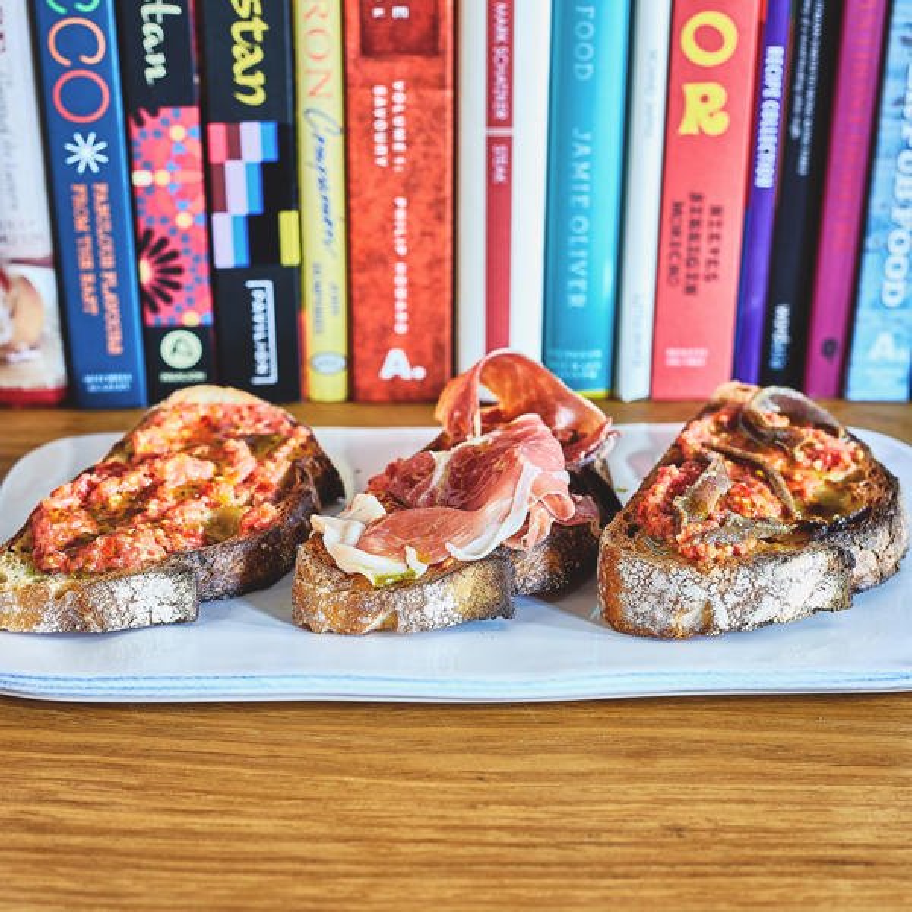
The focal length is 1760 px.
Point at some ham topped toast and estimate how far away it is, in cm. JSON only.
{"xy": [467, 513], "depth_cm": 57.0}
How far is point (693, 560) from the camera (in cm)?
55.7
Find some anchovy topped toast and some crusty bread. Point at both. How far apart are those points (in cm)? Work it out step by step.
Anchovy topped toast: pixel (751, 520), depth: about 57.5 cm
Crusty bread: pixel (447, 582), depth: about 55.6 cm
Difference in the image plane: about 10.1 cm
Depth difference = 57.5 - 55.6 = 1.9 cm
Distance = sqrt(difference in the image plane^2 + depth difference^2) = sqrt(10.1^2 + 1.9^2) = 10.3 cm
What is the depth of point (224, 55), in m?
0.716
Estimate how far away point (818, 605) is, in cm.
56.4
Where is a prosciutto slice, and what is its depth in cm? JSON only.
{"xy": [522, 400], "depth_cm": 67.0}
